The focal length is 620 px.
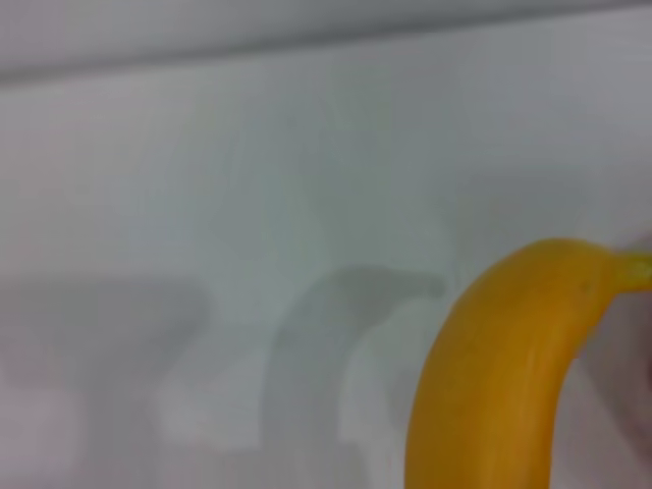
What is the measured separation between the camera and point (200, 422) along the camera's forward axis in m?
0.30

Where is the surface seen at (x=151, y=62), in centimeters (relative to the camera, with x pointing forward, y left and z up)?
(37.0, 9.9, 11.0)

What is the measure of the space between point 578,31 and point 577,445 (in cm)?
27.2

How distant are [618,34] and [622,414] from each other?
0.26 metres

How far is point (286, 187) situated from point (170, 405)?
0.13m

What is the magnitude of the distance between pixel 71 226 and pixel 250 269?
3.77 inches

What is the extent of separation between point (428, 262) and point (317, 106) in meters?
0.12

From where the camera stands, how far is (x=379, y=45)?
15.63 inches

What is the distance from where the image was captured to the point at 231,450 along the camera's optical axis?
0.30 m

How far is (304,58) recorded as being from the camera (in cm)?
38.6

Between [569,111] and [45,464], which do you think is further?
[569,111]

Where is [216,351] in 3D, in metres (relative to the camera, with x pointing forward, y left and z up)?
(0.316, 0.052, -0.053)

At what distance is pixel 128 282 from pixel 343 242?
0.385 feet

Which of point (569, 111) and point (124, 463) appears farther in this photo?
point (569, 111)

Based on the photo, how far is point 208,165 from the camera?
0.35 metres

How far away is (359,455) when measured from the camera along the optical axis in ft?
1.02

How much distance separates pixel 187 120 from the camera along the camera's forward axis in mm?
361

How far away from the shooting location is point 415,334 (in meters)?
0.34

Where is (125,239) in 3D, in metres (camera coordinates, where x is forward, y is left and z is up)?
(0.330, 0.102, 0.004)

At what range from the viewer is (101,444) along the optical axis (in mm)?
294
